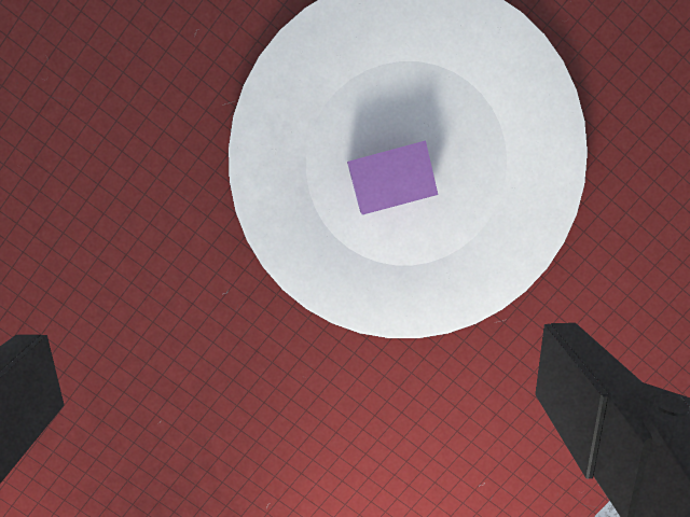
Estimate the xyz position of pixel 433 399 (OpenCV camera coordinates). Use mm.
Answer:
(72, 115, 420)

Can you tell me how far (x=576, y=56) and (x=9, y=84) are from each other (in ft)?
1.352

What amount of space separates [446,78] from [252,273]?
0.672ft

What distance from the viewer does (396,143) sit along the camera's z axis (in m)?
0.381

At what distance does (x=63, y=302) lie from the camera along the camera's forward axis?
0.400 metres

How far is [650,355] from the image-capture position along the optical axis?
0.417 metres

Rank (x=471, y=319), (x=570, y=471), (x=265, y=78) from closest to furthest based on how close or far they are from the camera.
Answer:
(x=265, y=78)
(x=471, y=319)
(x=570, y=471)

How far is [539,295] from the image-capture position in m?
0.407

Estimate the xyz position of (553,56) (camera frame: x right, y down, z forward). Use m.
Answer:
(0.147, -0.142, 0.362)

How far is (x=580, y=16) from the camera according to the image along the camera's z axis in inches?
14.65

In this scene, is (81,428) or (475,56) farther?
(81,428)

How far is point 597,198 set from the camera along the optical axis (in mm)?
395

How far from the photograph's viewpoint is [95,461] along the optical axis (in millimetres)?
423

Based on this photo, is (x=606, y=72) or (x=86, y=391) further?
(x=86, y=391)

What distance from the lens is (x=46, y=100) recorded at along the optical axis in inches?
14.75

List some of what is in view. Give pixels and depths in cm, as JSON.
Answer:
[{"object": "block", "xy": [392, 178], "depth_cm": 35.4}, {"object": "plate", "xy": [390, 98], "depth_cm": 37.5}]

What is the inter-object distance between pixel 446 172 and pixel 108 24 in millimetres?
266

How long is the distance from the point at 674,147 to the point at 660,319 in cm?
13.5
